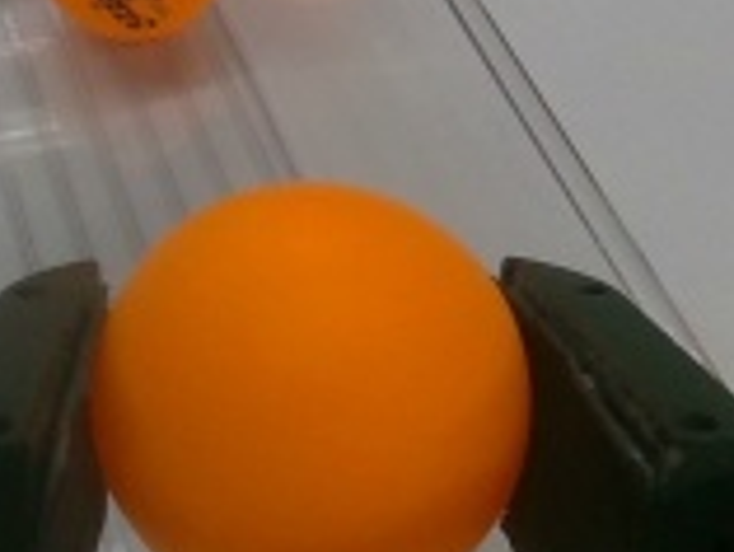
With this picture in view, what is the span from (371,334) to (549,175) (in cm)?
15.8

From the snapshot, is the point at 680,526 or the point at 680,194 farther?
the point at 680,194

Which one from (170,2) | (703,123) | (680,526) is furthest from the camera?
(703,123)

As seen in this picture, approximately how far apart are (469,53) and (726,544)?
0.569ft

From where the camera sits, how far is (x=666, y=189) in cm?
22.6

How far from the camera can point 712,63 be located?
0.814ft

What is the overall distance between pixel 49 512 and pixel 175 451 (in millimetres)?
11

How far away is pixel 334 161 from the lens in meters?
0.211

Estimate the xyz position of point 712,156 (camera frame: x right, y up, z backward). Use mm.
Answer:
(73, 26, -234)

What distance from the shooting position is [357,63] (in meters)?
0.226

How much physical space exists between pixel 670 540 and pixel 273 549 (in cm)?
2.8

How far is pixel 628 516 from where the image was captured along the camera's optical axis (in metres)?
0.075

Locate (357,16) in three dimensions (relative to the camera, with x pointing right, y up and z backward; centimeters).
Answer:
(-0.3, 5.9, -23.3)

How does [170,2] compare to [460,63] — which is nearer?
[170,2]

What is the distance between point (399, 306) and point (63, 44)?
16.3cm

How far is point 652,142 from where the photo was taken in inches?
9.14

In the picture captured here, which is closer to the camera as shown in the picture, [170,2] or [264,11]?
[170,2]

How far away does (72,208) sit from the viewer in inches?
7.55

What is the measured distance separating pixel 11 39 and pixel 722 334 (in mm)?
156

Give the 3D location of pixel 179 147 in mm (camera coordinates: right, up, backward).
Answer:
(-38, 26, -204)

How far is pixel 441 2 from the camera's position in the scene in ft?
0.789

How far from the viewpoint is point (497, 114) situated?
8.93 inches

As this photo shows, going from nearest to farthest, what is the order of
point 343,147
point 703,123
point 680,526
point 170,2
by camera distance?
point 680,526 → point 170,2 → point 343,147 → point 703,123
